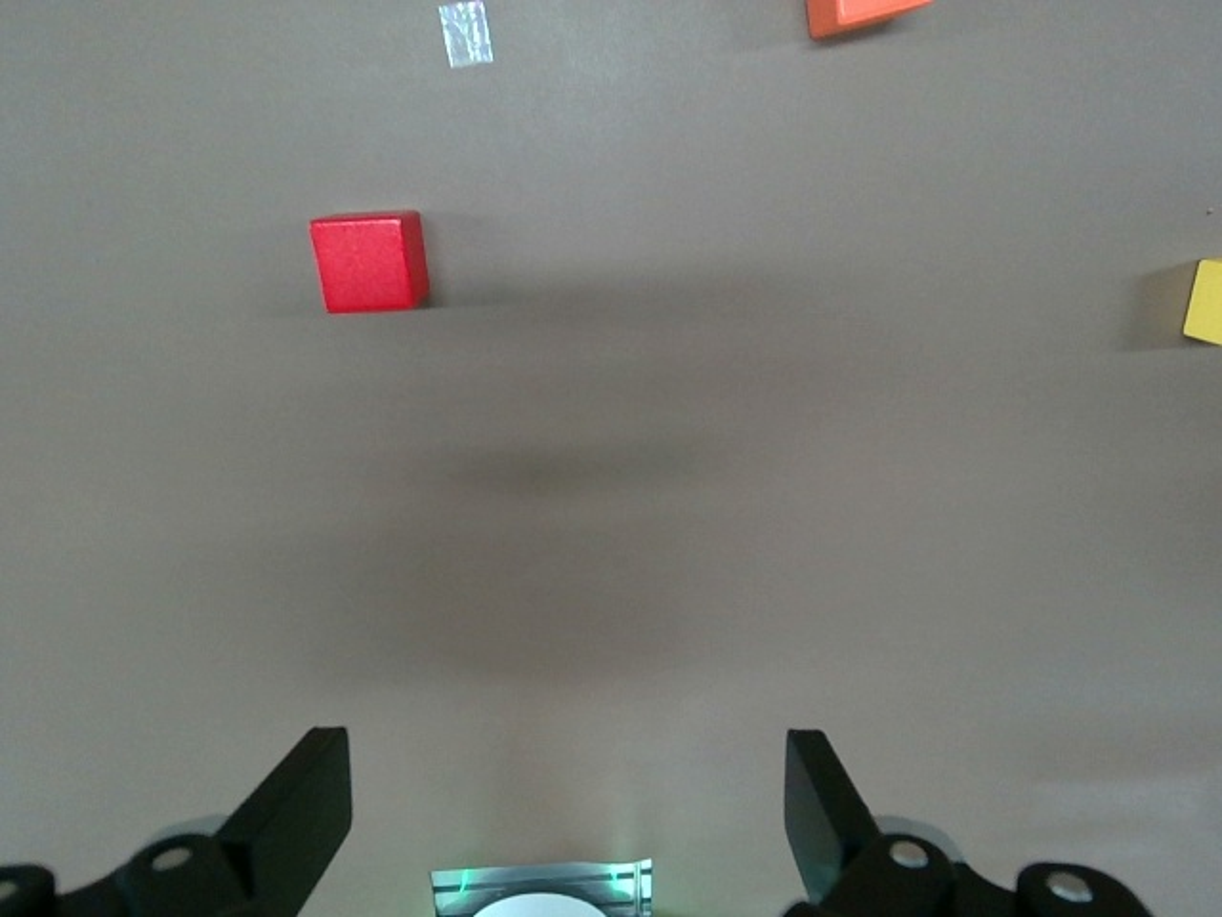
**Question:** How wide must the gripper open to fit around the small deep red matte cube @ column 367, row 253? Answer in a sentence.
**Answer:** The width of the small deep red matte cube @ column 367, row 253 is 58 mm.

**Question:** If I'm looking through this camera, how far away is the small deep red matte cube @ column 367, row 253? Answer in a sentence.
**Answer:** The estimated depth of the small deep red matte cube @ column 367, row 253 from the camera is 394 mm.

